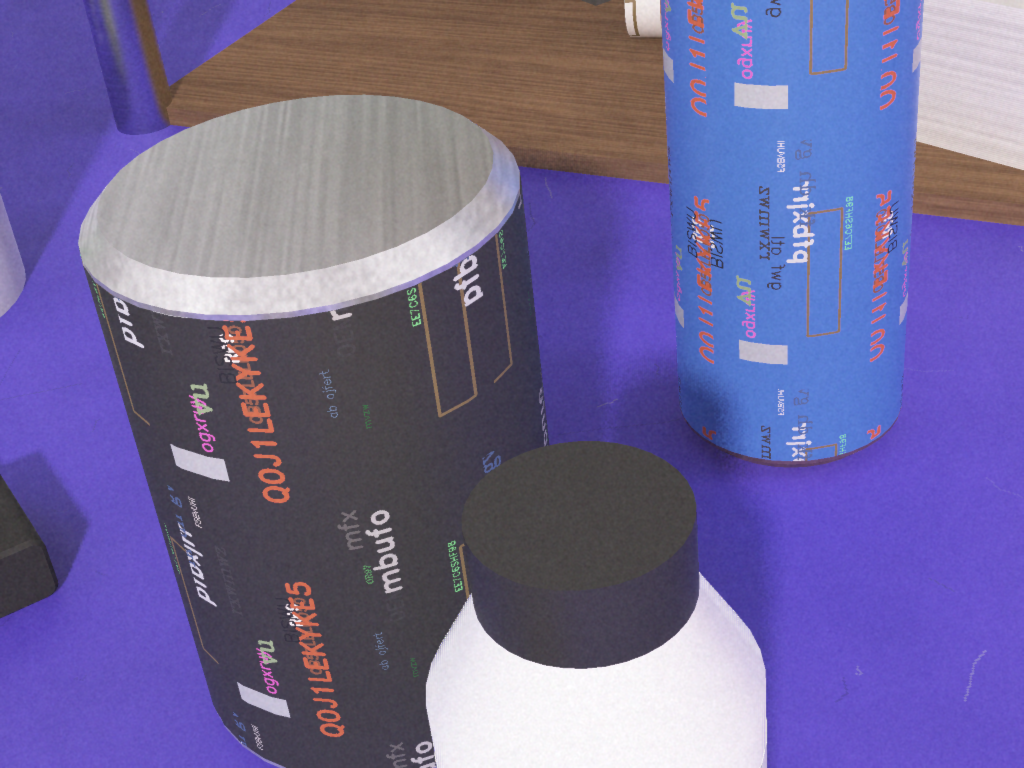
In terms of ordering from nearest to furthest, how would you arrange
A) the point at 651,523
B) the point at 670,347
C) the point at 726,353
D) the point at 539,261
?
the point at 651,523
the point at 726,353
the point at 670,347
the point at 539,261

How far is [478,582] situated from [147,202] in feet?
0.32

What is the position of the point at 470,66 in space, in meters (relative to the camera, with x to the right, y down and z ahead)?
(-0.015, -0.116, 0.553)

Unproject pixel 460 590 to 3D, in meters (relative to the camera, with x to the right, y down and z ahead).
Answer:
(-0.009, 0.036, 0.262)

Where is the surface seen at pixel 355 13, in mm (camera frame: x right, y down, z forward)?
(-63, -149, 611)

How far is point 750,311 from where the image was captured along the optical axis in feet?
1.07

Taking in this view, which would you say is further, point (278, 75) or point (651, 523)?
point (278, 75)

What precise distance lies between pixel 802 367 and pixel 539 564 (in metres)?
0.16

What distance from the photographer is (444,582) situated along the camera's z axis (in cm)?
25.9

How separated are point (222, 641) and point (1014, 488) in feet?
0.58

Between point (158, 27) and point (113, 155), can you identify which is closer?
point (113, 155)

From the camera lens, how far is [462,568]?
260mm

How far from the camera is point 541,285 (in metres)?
0.43

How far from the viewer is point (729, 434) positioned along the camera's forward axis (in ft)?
1.14

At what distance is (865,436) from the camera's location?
346 millimetres

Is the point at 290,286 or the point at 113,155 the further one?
the point at 113,155

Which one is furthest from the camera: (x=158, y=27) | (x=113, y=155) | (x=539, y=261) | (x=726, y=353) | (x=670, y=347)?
(x=158, y=27)

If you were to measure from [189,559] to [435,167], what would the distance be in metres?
0.08

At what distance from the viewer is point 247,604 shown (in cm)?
26.0

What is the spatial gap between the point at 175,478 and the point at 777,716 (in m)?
0.12

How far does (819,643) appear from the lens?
0.30 m

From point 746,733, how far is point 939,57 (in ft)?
0.99

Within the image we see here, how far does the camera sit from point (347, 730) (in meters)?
0.27
